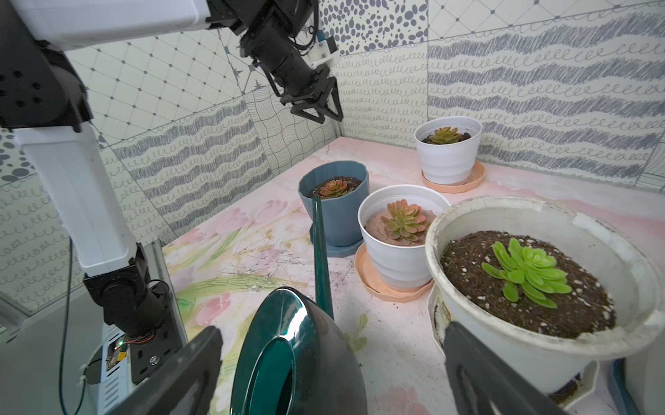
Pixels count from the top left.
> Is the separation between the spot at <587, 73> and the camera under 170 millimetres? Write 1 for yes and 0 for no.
0
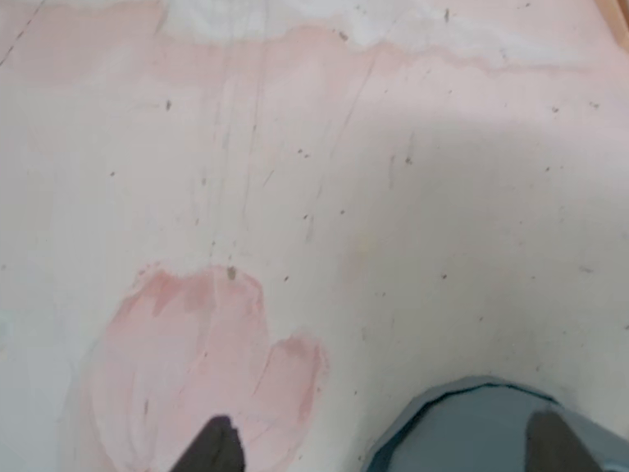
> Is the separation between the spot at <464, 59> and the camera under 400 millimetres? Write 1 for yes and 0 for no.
1
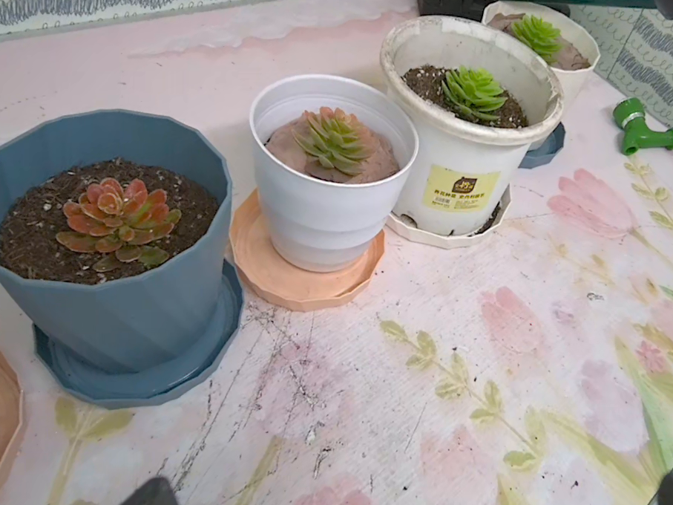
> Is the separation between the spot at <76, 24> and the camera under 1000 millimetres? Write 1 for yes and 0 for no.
1
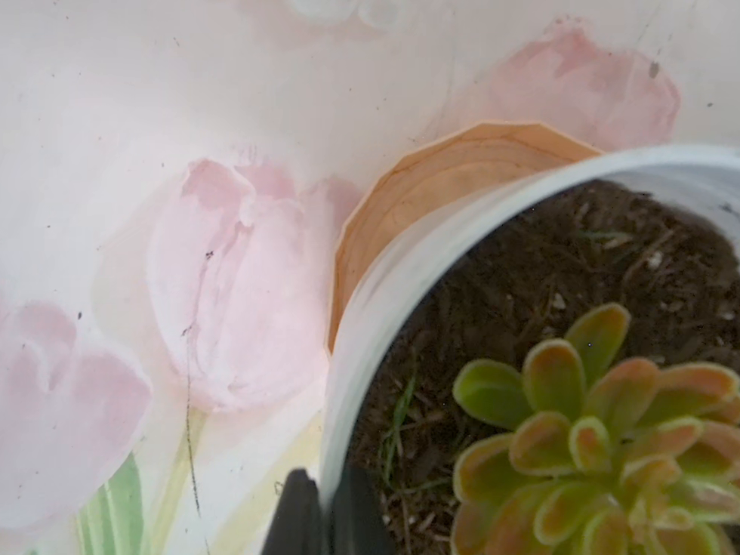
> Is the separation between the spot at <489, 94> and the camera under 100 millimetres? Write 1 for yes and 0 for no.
0
